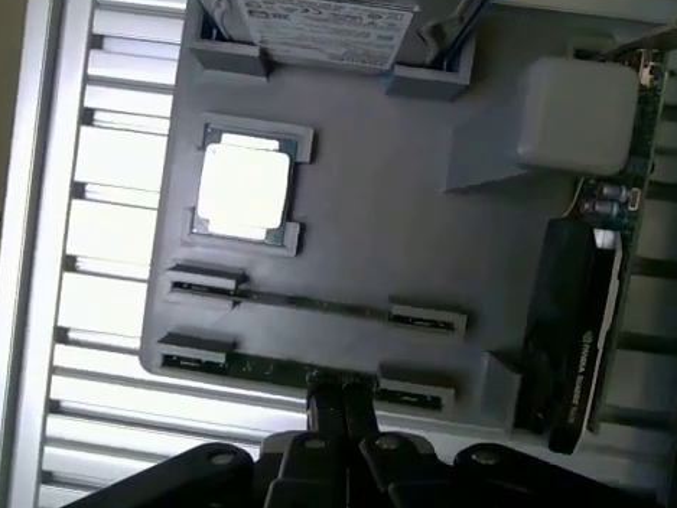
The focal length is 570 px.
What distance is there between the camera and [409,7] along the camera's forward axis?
0.605 feet

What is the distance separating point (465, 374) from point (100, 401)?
192 mm

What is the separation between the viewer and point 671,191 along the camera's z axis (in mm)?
299

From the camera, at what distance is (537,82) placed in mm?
151

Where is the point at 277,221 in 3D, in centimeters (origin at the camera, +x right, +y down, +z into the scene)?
(-2.9, -1.6, 27.3)

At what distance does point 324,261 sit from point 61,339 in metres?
0.149

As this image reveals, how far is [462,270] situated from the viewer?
0.288 meters

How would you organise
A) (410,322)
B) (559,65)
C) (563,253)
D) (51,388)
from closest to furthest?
(559,65)
(563,253)
(410,322)
(51,388)

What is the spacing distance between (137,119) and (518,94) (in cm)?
20.3

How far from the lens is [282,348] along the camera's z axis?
0.289 metres

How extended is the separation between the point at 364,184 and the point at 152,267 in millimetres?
117

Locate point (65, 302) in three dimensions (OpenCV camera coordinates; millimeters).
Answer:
(-146, 26, 293)

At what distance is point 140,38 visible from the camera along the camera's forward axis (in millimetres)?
287

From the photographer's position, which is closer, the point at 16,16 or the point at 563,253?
the point at 563,253

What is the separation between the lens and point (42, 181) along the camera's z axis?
0.291 m

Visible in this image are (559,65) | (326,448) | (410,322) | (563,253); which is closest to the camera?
(326,448)

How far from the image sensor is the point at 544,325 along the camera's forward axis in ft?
0.822

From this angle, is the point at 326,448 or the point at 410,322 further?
the point at 410,322

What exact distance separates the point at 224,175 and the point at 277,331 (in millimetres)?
83

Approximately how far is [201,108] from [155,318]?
110 mm

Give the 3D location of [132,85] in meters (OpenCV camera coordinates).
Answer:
(-0.108, -0.088, 0.288)

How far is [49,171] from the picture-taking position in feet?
0.950
